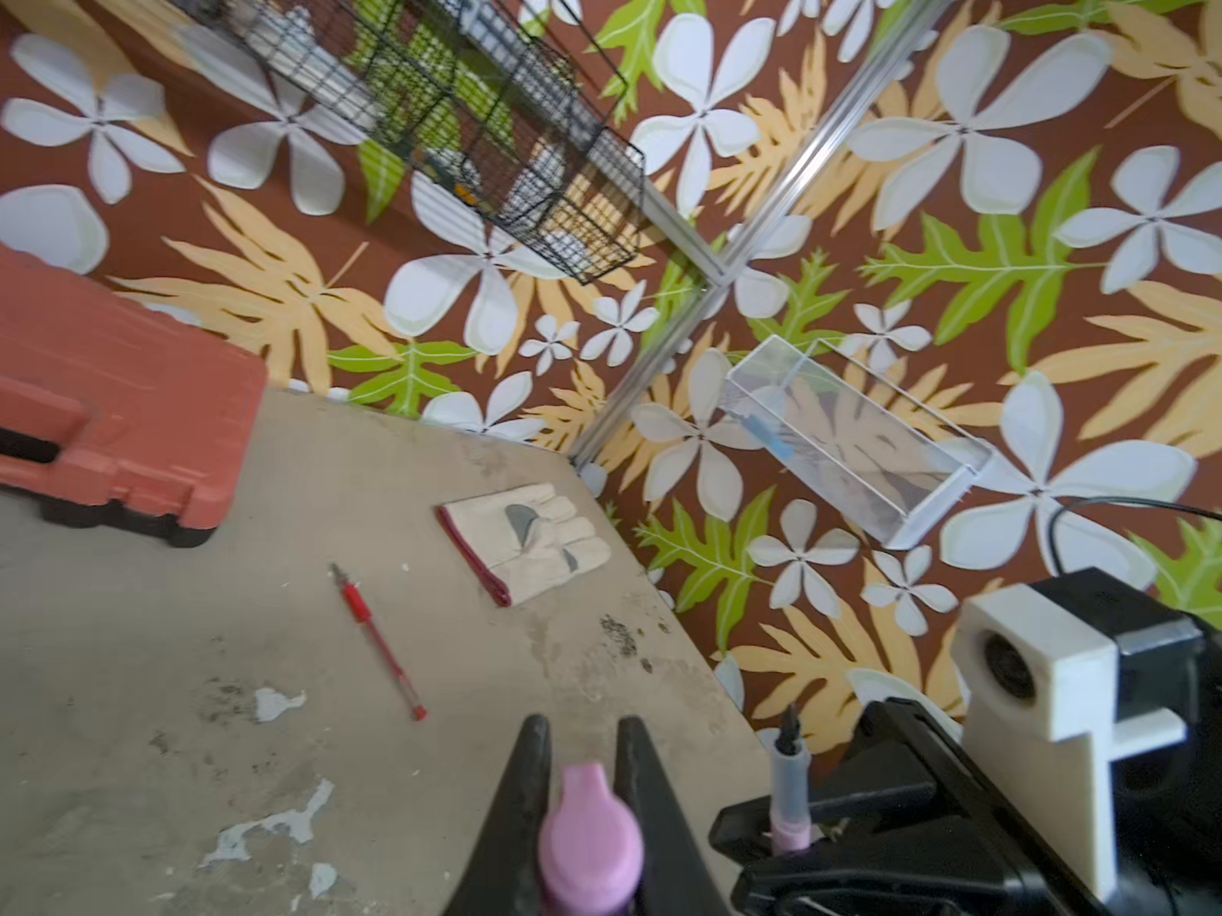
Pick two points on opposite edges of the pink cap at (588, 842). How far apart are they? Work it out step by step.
Physical size ≈ 1.3 cm
Edge pixels: (538, 842), (643, 842)
Size in pixels = 643 − 538 = 105 px
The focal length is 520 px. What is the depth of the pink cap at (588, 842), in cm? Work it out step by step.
Depth = focal length × physical size / size in pixels = 520 × 1.3 / 105 = 6.4 cm
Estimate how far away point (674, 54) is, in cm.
57.3
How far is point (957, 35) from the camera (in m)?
0.69
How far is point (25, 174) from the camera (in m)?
0.38
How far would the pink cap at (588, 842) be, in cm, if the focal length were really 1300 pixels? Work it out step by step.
Depth = focal length × physical size / size in pixels = 1300 × 1.3 / 105 = 16.1 cm
